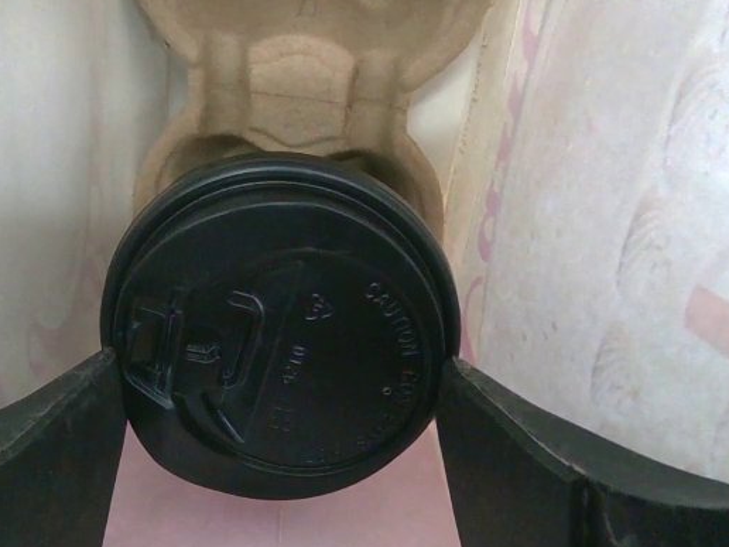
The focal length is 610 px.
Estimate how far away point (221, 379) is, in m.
0.142
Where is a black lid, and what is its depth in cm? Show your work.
Location: (281, 304)
Edges: (228, 160), (336, 488)
Apparent size = √((336 - 228)² + (488 - 160)²) = 345 px
Real size ≈ 8.4 cm
Depth = focal length · real size / apparent size = 610 · 8.4 / 345 = 14.9 cm
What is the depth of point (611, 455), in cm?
8.4
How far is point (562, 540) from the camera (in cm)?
7.8
